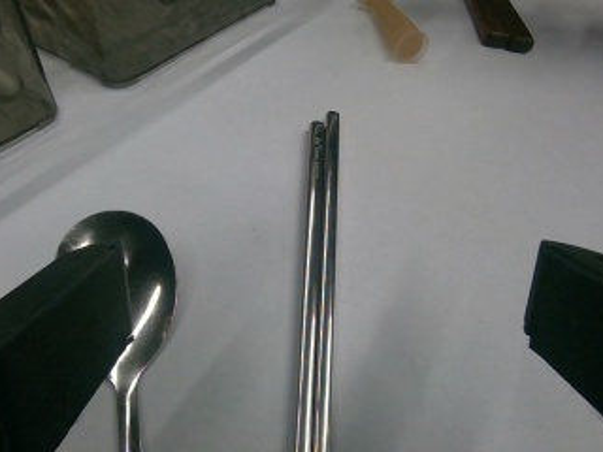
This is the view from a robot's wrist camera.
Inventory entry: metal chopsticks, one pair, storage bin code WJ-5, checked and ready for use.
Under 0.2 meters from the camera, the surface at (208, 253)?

yes

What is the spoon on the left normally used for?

Scooping and eating food

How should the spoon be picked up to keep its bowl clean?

Grip it by the handle and avoid touching the bowl.

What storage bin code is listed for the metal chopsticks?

WJ-5

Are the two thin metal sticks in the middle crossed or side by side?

They are lying side by side.

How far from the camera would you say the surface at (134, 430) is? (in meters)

0.111

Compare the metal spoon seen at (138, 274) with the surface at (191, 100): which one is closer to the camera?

metal spoon seen at (138, 274)

